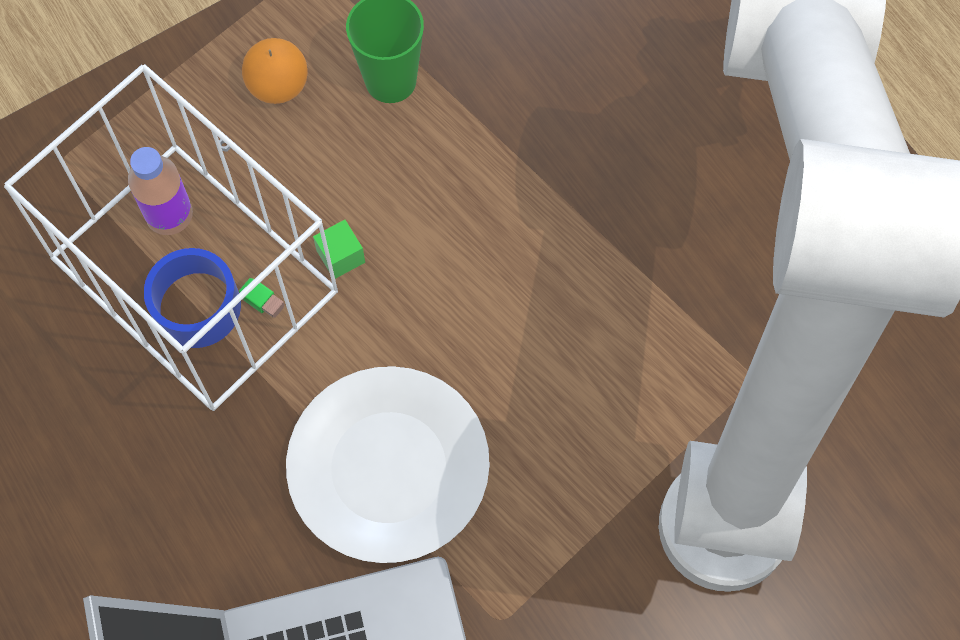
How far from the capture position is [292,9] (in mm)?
1756

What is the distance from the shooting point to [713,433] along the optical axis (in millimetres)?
1576

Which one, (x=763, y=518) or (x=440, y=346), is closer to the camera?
(x=763, y=518)

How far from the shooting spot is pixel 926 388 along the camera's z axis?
1.593 meters

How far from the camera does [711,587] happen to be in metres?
1.508

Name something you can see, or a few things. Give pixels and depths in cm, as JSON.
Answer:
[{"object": "plate", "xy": [387, 464], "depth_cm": 156.1}, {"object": "plug", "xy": [263, 299], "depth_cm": 161.0}]

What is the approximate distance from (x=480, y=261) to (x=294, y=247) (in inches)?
9.99

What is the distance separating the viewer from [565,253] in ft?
5.405

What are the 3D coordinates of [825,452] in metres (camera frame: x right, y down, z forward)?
(0.346, 0.133, 1.569)

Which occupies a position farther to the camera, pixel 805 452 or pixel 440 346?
pixel 440 346

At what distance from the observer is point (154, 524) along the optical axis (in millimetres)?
1544

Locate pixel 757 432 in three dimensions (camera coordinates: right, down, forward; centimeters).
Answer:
(21.6, 8.7, 121.6)

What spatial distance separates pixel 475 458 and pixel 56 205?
53.1 cm

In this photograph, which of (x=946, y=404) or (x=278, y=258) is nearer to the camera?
(x=278, y=258)

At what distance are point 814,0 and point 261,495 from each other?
740 millimetres

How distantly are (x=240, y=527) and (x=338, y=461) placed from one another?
11.6 cm

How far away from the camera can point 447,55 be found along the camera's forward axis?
1.734 meters

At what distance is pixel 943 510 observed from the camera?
5.075 feet
